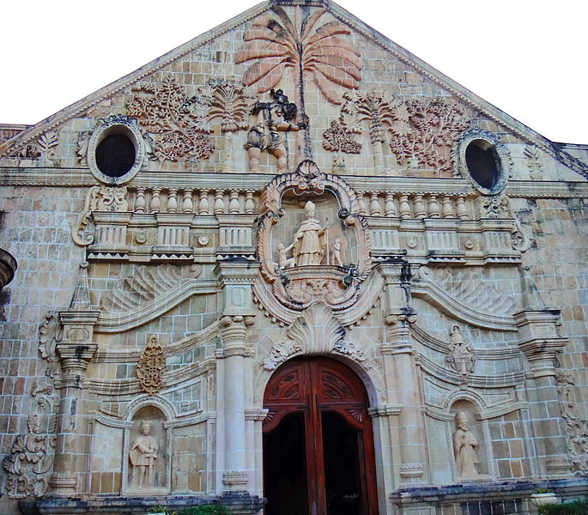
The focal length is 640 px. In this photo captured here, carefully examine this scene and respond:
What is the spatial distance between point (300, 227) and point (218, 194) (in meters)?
1.75

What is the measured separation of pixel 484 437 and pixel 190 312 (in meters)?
6.01

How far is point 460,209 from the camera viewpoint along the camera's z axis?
44.1ft

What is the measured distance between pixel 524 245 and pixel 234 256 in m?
6.10

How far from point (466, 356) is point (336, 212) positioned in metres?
3.83

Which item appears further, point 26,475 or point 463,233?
point 463,233

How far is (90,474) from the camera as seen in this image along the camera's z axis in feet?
34.5

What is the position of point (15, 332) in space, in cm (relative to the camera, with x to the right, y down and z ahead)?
(-486, 131, 1110)

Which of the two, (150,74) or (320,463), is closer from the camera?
(320,463)

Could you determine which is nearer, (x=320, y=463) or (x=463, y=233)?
(x=320, y=463)

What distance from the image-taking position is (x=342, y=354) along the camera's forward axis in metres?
11.6

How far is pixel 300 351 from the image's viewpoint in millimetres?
11562

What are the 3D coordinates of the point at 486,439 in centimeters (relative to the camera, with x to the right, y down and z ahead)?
(362, 343, 1195)

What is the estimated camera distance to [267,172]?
42.9ft

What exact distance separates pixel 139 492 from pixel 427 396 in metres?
5.34

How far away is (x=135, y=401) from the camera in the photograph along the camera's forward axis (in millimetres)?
11062

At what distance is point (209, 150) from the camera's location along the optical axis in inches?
509

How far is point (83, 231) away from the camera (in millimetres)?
12000

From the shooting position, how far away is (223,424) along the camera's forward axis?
35.4 feet

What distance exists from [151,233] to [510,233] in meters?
7.40

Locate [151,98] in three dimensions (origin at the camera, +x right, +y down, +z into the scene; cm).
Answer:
(-294, -328, 1310)
